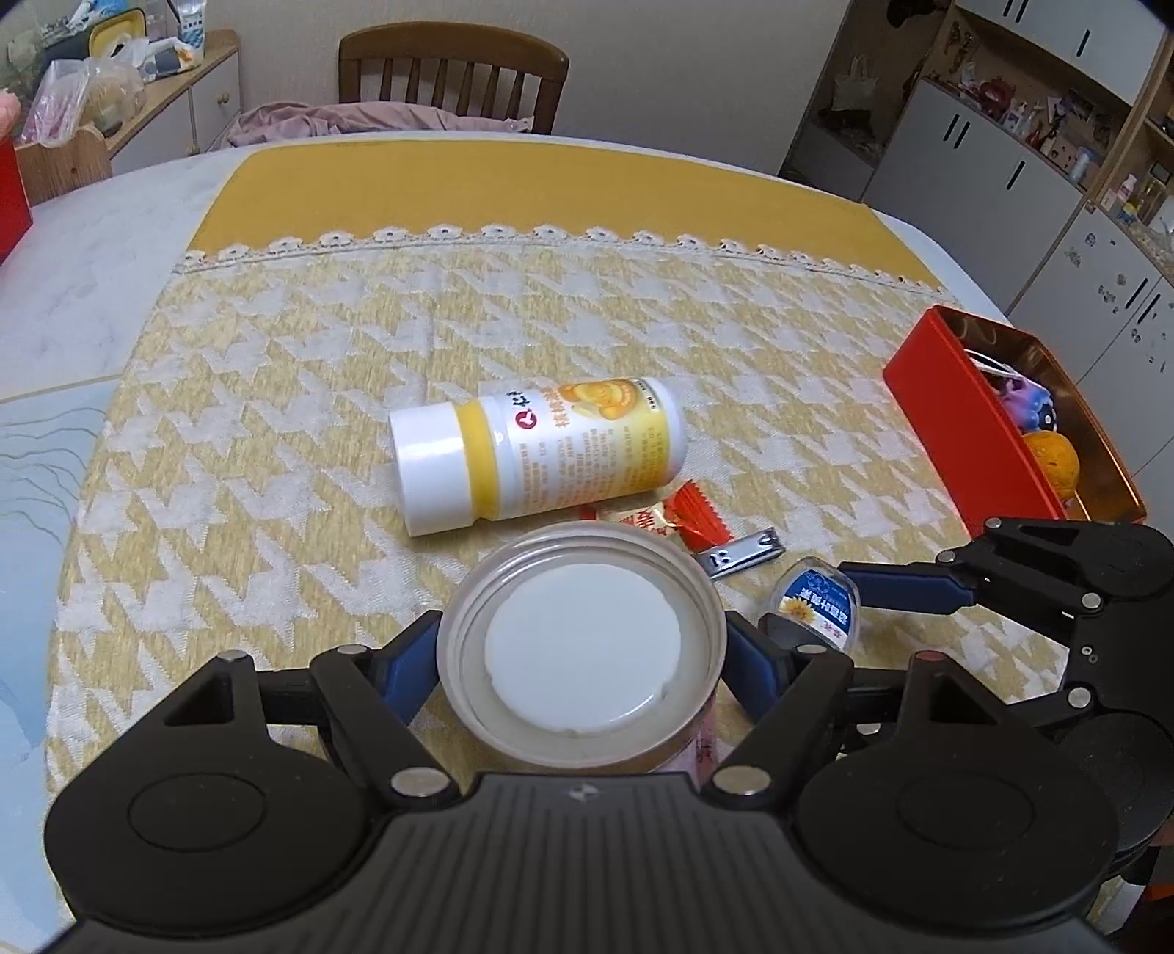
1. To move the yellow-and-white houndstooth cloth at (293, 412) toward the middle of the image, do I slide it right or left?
right
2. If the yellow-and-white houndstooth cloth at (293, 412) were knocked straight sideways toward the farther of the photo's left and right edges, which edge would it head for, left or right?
right
